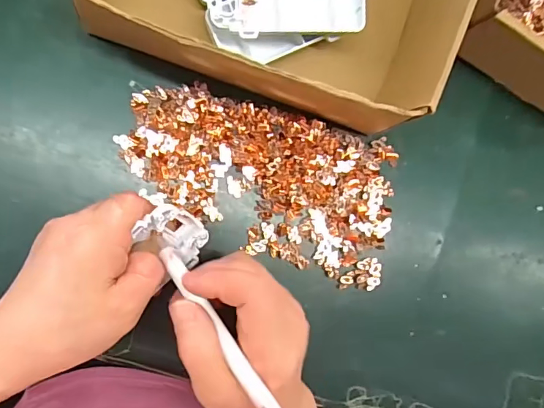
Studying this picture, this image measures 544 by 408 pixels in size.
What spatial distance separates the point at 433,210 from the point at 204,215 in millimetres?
166

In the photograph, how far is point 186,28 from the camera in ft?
0.959

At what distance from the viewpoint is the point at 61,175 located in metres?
0.280

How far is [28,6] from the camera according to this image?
277 mm

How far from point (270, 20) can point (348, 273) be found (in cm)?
17.3

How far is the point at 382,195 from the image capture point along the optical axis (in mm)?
330

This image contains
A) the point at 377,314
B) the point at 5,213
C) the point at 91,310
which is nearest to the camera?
the point at 91,310

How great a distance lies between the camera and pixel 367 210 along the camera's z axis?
327 mm

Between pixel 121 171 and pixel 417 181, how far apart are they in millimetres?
205

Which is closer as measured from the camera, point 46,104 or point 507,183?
point 46,104

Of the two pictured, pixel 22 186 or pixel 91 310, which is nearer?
pixel 91 310

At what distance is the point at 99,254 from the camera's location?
210mm

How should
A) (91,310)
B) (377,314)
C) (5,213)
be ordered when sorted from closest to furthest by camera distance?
(91,310), (5,213), (377,314)

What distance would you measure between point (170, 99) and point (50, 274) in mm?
142

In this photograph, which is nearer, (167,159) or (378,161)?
(167,159)

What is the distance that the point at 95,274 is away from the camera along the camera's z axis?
20.7 cm

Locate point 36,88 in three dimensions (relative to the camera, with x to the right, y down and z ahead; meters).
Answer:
(-0.150, -0.073, 0.277)

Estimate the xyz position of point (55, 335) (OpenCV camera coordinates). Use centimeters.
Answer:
(-10.5, 6.4, 20.1)

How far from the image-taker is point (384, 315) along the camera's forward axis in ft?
1.086

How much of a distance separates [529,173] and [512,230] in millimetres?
42

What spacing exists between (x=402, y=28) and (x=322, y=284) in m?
0.183

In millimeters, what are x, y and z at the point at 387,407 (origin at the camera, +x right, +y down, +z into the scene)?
(83, 149, 330)

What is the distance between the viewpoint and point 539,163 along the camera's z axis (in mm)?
362
